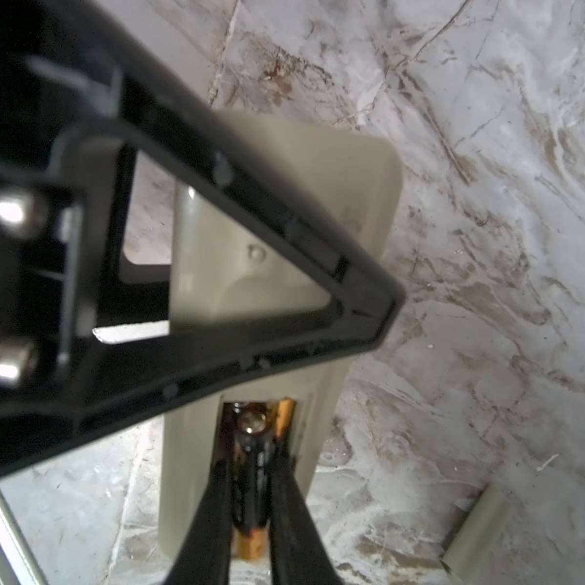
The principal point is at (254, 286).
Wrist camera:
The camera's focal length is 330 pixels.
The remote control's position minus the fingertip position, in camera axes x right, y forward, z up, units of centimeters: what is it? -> (2.0, -3.1, 7.2)
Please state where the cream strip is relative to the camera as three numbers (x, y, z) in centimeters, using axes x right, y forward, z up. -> (14.0, 20.6, -14.3)
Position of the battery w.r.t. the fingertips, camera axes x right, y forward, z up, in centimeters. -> (0.1, -1.0, 0.3)
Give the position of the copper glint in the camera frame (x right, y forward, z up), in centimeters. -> (0.9, 8.6, -3.0)
